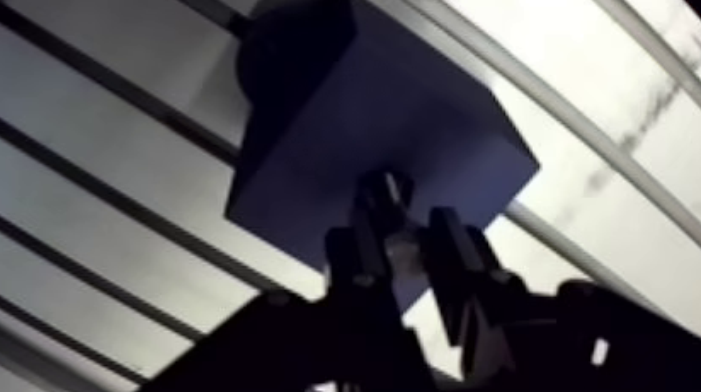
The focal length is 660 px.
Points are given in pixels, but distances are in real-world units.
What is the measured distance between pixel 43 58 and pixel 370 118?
14.9cm

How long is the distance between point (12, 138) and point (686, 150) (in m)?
0.317

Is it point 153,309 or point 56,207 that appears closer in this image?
point 56,207

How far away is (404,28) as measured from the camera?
0.244 meters

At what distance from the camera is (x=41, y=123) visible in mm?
264

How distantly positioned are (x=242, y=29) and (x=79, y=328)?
18.4 cm

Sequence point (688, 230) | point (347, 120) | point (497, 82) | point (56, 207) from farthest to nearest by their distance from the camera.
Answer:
point (688, 230) → point (56, 207) → point (497, 82) → point (347, 120)

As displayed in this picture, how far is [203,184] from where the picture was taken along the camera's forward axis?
11.15 inches

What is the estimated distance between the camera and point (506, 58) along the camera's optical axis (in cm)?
26.4

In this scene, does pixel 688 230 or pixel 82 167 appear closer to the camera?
pixel 82 167

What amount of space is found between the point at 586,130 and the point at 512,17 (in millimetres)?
67

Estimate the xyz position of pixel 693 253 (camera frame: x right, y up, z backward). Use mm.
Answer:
(184, -32, -315)

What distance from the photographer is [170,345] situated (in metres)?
0.329

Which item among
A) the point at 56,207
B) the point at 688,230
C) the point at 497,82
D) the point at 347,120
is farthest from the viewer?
the point at 688,230

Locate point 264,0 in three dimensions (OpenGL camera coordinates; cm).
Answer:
(-3.3, 7.5, -24.3)

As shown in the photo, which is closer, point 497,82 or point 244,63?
point 244,63

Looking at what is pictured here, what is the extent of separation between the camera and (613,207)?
0.977 ft

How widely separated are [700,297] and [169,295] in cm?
29.0

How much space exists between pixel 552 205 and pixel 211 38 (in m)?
0.169

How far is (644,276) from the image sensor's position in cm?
32.0

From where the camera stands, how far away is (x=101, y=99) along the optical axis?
0.261 m

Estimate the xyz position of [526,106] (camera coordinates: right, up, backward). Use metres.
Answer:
(0.076, 0.037, -0.271)

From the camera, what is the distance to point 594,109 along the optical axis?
0.272m
